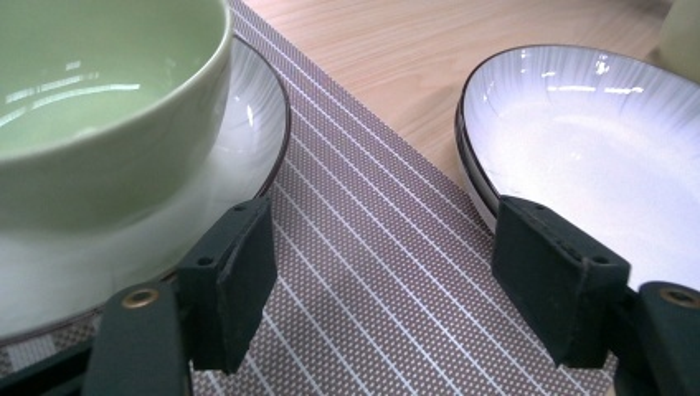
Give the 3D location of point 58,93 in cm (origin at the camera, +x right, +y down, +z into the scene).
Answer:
(-14.4, -5.1, 17.5)

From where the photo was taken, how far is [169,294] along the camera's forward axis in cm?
6.4

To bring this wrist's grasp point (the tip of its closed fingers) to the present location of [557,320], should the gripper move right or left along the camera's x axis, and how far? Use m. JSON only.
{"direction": "right", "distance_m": 0.033}

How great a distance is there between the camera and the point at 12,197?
8.9cm

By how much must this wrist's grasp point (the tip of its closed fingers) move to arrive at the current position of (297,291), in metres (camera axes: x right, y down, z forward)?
(-0.031, 0.030, 0.029)

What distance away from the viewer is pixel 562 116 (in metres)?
0.213

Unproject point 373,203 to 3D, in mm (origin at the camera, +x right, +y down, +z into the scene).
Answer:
(11, 3, 174)

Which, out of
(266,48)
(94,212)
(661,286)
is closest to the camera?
(661,286)

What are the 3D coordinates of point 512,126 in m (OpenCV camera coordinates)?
(0.091, -0.040, 0.200)

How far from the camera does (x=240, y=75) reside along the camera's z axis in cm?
18.3

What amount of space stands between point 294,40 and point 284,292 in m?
0.185

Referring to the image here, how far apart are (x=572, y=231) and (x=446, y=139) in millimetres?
140

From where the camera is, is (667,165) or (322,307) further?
(667,165)

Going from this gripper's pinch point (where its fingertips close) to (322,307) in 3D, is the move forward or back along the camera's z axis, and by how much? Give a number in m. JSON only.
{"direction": "forward", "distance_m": 0.026}

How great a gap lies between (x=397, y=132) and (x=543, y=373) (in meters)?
0.135

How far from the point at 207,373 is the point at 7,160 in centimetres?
7.8

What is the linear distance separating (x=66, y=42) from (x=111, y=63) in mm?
18

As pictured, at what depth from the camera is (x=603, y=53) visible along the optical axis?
0.701 feet

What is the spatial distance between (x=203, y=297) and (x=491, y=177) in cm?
14.3

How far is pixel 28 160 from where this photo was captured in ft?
0.272

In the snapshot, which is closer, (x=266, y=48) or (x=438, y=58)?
(x=266, y=48)

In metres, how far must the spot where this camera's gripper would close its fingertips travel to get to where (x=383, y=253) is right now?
0.048

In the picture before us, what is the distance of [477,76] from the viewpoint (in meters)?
0.186

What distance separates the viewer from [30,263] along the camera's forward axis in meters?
0.134

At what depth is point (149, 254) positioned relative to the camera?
0.138m

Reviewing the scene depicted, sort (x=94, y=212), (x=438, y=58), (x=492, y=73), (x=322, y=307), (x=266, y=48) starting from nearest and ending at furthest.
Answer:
(x=94, y=212)
(x=322, y=307)
(x=492, y=73)
(x=266, y=48)
(x=438, y=58)

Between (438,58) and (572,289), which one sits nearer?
(572,289)
